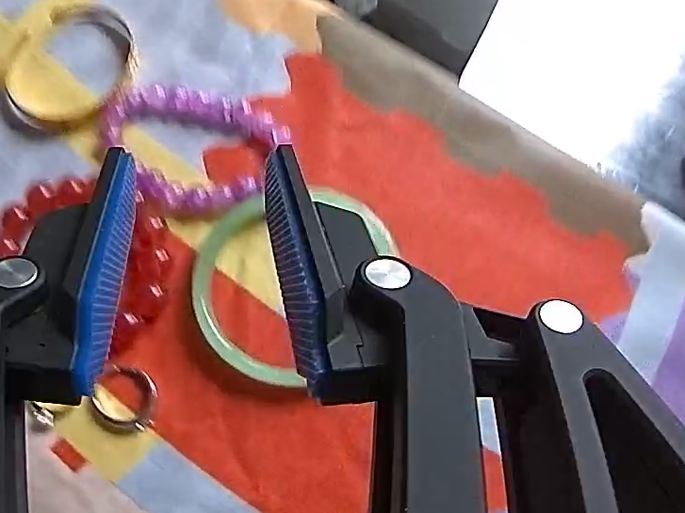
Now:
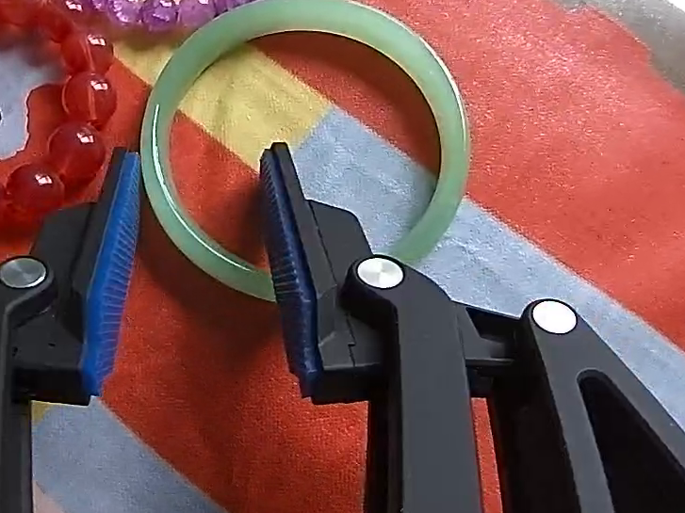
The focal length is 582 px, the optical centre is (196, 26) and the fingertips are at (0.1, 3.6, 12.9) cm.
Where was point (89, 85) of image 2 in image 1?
[154, 254]
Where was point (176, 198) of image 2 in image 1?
[217, 325]
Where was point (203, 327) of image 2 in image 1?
[239, 401]
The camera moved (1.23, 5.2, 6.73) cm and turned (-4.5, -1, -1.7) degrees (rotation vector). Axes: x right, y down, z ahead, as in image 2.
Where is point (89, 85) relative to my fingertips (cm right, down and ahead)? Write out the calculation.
Same point in image 1: (154, 254)
Lens distortion: too large to triangulate
Estimated depth ≈ 13.6 cm
Right of the camera = (x - centre x) · depth / focal length = (89 - 196) · 13.6 / 582 = -2.5 cm
Down from the camera = (y - centre y) · depth / focal length = (85 - 26) · 13.6 / 582 = 1.4 cm
Offset = (right, down, depth) - fingertips = (-2.5, 1.4, 13.6) - (0.1, 3.6, 12.9) = (-2.6, -2.2, 0.7) cm
Between the fingers? no
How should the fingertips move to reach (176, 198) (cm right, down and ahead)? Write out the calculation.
Same point in image 1: (217, 325)
Lens distortion: too large to triangulate
Estimated depth ≈ 12.5 cm
Right of the camera = (x - centre x) · depth / focal length = (176 - 196) · 12.5 / 582 = -0.4 cm
Down from the camera = (y - centre y) · depth / focal length = (198 - 26) · 12.5 / 582 = 3.7 cm
Offset = (right, down, depth) - fingertips = (-0.4, 3.7, 12.5) - (0.1, 3.6, 12.9) = (-0.5, 0.1, -0.4) cm
Between the fingers? yes
